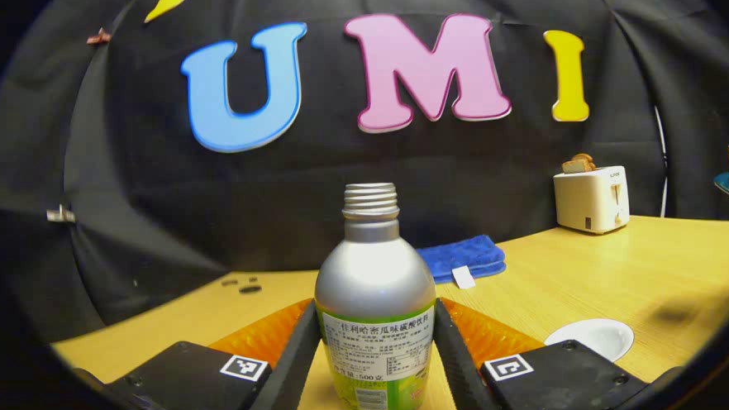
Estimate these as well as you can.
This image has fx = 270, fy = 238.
Of point [457, 368] and point [271, 56], which one is farther from the camera?
point [271, 56]
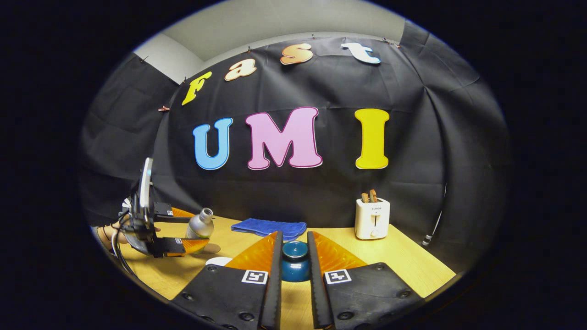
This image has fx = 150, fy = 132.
Of the dark blue round teacup lid at [294, 267] and the white toaster at [372, 219], which one is farther from the camera?
the white toaster
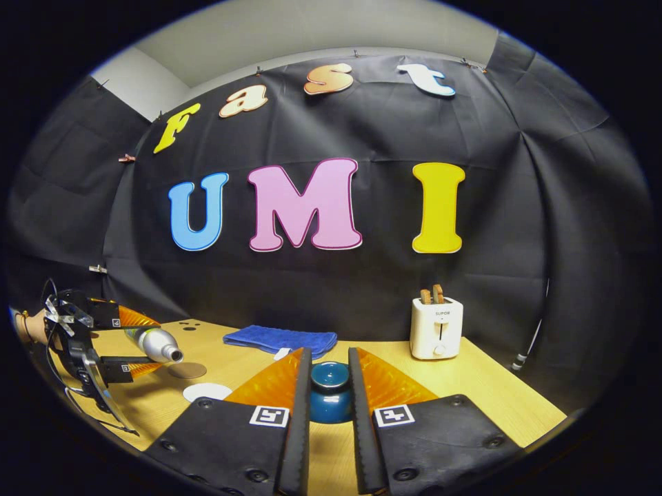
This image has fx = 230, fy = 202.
Of point [393, 377] and point [473, 375], which one is farther from the camera?
point [473, 375]
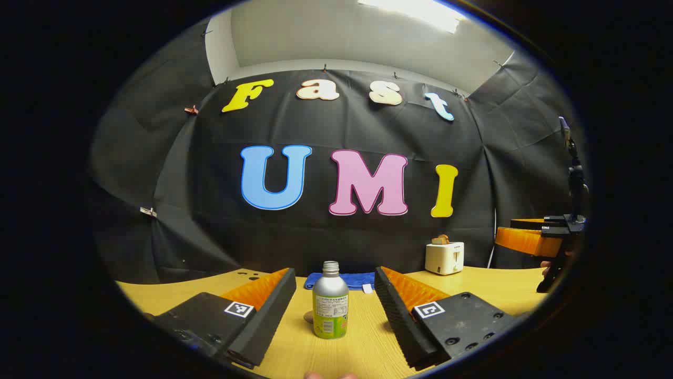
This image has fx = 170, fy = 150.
Of point [258, 230] and point [409, 97], which one is farther from the camera?
point [409, 97]
